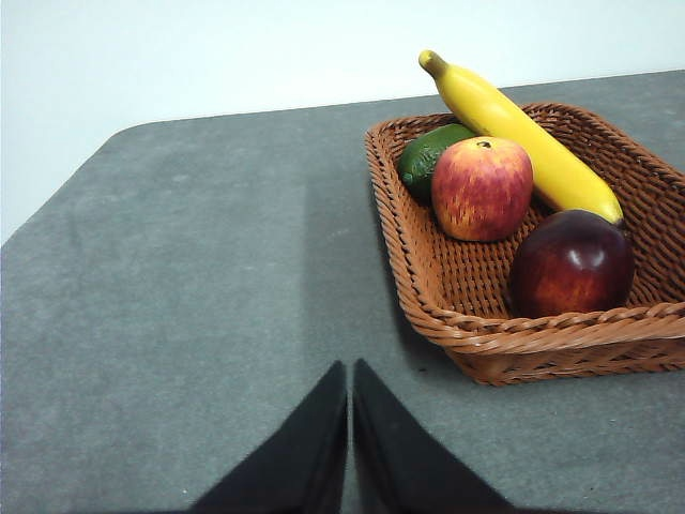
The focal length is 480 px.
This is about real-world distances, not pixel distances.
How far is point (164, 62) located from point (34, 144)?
225mm

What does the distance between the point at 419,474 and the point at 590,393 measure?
8.43 inches

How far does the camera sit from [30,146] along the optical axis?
2.247 feet

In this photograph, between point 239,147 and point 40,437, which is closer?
point 40,437

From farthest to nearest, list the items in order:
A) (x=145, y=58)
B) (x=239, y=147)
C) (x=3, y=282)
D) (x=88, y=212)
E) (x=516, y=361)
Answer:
(x=145, y=58) → (x=239, y=147) → (x=88, y=212) → (x=3, y=282) → (x=516, y=361)

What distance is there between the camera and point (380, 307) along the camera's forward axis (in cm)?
31.9

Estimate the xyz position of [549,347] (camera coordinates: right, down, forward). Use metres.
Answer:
(0.084, 0.038, 0.206)

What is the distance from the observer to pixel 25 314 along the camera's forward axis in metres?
0.341

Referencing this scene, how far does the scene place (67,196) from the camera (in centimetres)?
49.9

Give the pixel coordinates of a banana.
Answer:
(523, 139)

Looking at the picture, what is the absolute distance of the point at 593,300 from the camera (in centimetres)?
24.5

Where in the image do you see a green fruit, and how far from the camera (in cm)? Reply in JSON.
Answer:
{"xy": [429, 157], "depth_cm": 37.8}

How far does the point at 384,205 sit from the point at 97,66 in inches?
20.68

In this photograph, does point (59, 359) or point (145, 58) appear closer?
point (59, 359)

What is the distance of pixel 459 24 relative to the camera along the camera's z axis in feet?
2.127

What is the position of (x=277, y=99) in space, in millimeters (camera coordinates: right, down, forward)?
(-102, -221, 679)

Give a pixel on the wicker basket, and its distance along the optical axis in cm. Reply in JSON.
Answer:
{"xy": [450, 289], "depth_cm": 31.4}

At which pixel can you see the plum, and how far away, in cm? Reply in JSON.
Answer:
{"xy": [571, 265], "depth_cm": 24.5}

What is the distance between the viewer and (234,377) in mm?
278

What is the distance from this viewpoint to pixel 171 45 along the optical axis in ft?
2.067
